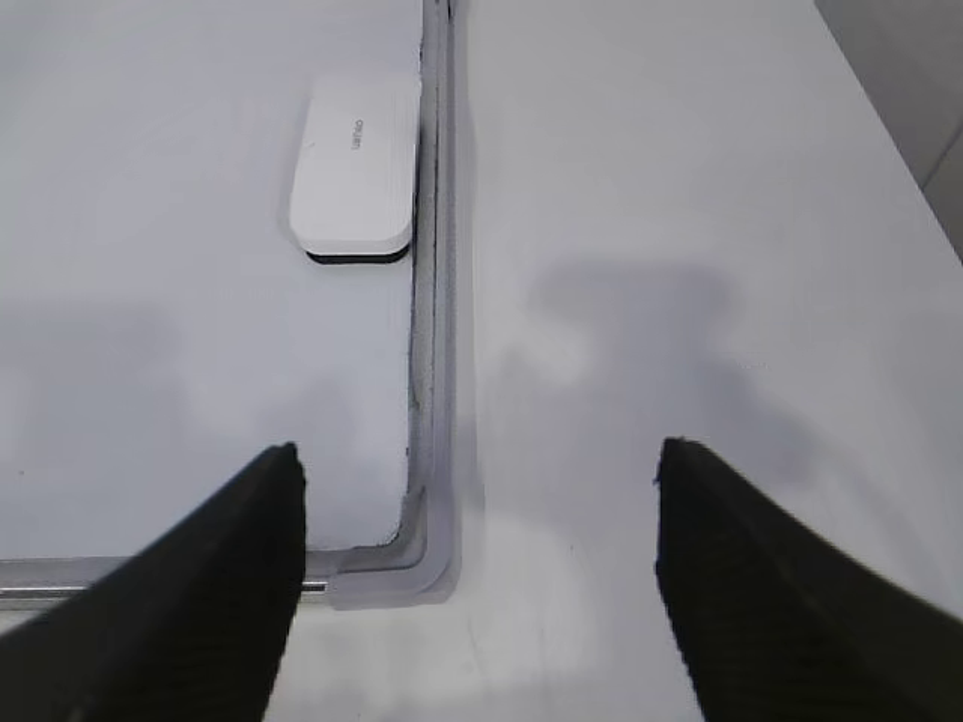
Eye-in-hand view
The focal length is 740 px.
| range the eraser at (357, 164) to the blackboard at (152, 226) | 11.4 cm |
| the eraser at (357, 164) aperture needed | 6.1 cm |
